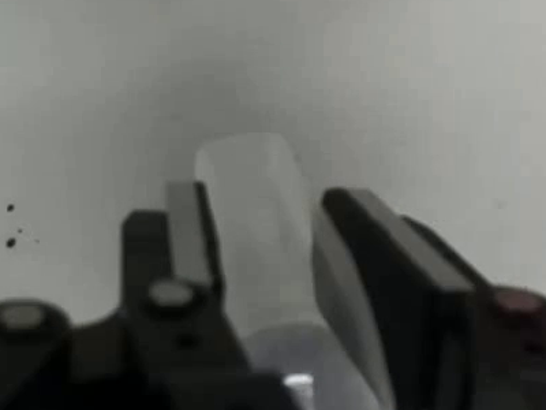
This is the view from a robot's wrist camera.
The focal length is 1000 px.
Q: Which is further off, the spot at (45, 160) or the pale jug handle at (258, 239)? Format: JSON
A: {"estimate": "spot at (45, 160)"}
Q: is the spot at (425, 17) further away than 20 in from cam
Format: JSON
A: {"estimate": false}
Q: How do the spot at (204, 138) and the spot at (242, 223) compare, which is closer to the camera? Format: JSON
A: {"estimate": "spot at (242, 223)"}
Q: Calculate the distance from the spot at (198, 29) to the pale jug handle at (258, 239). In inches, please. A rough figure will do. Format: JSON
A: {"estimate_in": 6}
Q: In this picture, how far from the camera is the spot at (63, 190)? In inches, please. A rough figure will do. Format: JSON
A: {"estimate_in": 12}
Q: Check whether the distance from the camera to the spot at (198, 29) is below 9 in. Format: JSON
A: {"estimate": false}
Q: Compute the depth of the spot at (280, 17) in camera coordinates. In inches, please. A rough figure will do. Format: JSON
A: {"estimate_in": 12}
